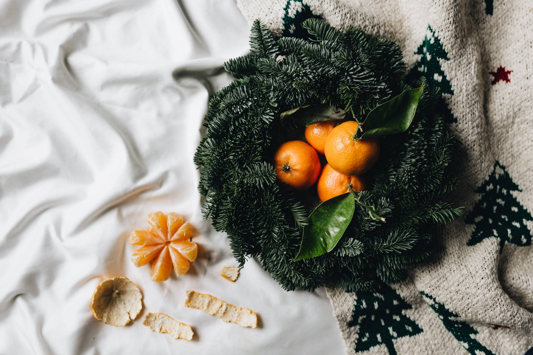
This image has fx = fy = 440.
- Would you mind estimating how wide the whole orange fruit located at (351, 150) is? Roughly is fine. Write numbers in words.
- Five centimetres.
- how long the orange fruit cluster located at (337, 157) is? Roughly is fine. Write numbers in words.
- Eleven centimetres.
- The glossy green leaf located at (326, 226) — how long is it? Roughly is fine. Write numbers in words.
- Nine centimetres.
